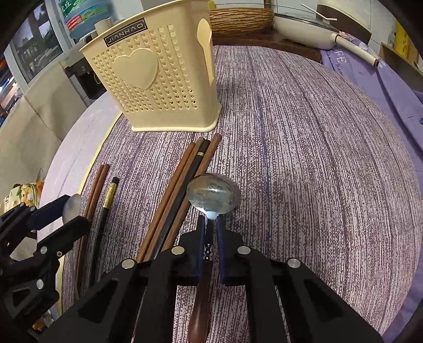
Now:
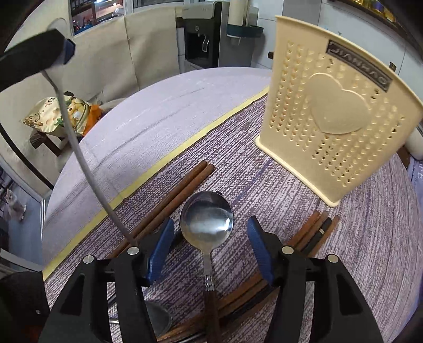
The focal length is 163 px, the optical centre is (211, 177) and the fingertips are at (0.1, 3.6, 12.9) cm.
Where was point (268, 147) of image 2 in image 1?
[140, 126]
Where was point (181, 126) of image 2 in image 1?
[87, 154]
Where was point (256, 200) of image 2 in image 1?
[139, 166]
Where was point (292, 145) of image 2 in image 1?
[146, 113]
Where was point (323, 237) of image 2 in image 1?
[205, 157]
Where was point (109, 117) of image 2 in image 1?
[47, 180]
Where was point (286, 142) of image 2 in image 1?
[143, 114]
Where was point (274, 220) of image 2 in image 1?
[156, 170]
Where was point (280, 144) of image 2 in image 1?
[142, 119]
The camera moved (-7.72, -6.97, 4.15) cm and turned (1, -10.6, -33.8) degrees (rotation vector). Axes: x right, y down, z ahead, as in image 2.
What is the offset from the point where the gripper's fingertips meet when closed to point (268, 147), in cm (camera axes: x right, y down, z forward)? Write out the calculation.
Match in image 1: (140, 126)
Lens distortion: too large to triangulate
Depth ~ 18.6 cm
Right of the camera ~ 6.9 cm
Down from the camera ~ -3.6 cm
Offset = (right, down, depth) - fingertips = (6.9, -3.6, 18.6) - (0.1, 3.6, 12.9) = (6.8, -7.2, 5.7) cm
Between the fingers? no
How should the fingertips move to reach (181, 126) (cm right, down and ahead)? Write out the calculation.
Match in image 1: (87, 154)
Lens distortion: too large to triangulate
Depth ~ 21.6 cm
Right of the camera ~ -4.2 cm
Down from the camera ~ -7.1 cm
Offset = (right, down, depth) - fingertips = (-4.2, -7.1, 21.6) - (0.1, 3.6, 12.9) = (-4.3, -10.7, 8.7) cm
Between the fingers? no
